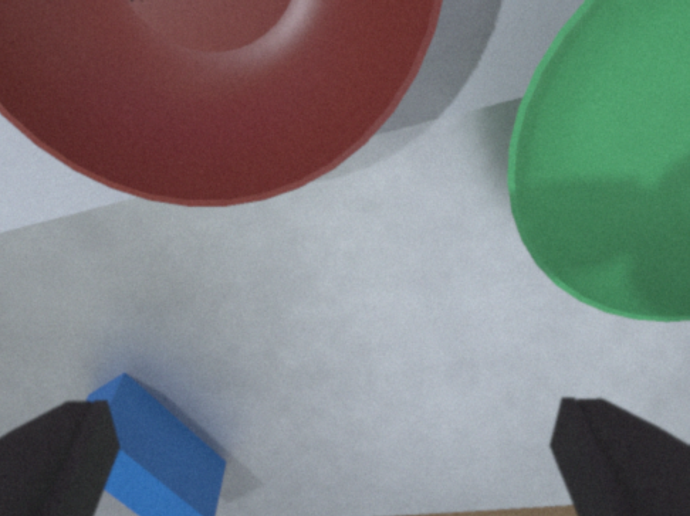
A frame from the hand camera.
to point at the block how must the gripper move in left right and up down -> Left by 9.9 cm, then down by 20.6 cm
The spot at column 283, row 112 vs. the spot at column 320, row 234 — which is nearer the gripper? -> The spot at column 283, row 112
Checking alignment with the spot at column 535, row 202: does the arm go left or right? -> Right
gripper pushed 36 cm where it points... still short of the block? (Y/N) -> N
Estimate how far from the lens the spot at column 535, row 202 is. -> Approximately 27.8 cm
